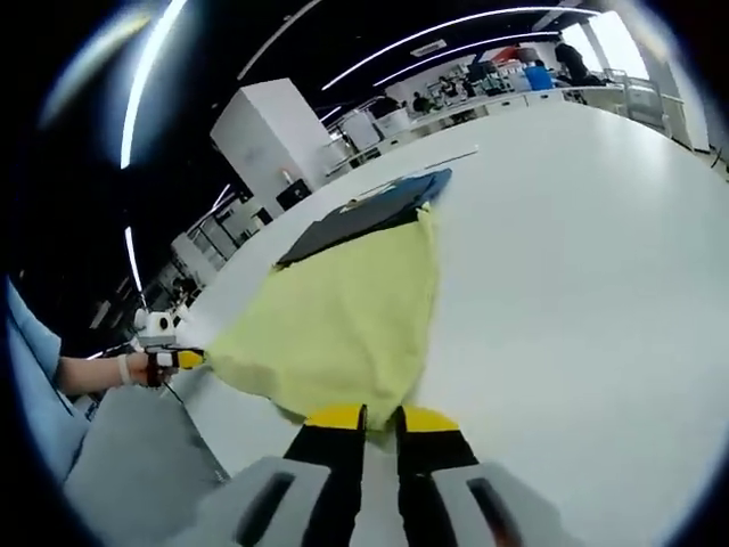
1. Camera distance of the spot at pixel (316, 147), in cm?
264.9 cm
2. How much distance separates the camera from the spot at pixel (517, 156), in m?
0.273 m
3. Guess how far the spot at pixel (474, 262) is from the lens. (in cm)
16.8 cm
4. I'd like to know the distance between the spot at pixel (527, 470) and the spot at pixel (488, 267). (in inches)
5.2 in
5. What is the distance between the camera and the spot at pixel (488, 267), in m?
0.157 m
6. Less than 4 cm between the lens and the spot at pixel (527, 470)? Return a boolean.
false
